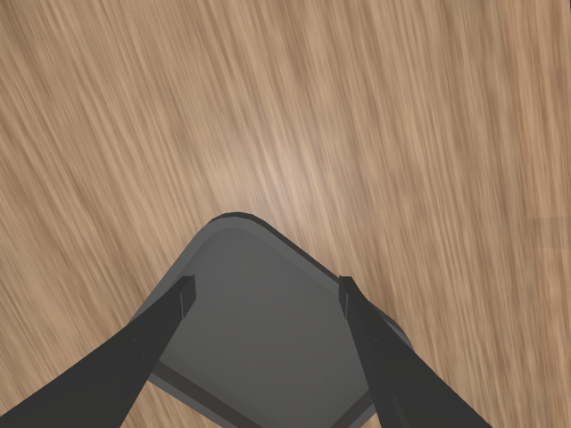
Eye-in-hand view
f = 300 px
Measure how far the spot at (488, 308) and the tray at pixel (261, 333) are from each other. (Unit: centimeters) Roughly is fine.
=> 18
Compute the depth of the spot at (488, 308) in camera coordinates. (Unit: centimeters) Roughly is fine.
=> 24
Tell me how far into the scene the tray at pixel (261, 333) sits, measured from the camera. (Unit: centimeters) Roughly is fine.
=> 24
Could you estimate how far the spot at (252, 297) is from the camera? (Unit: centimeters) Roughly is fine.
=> 23
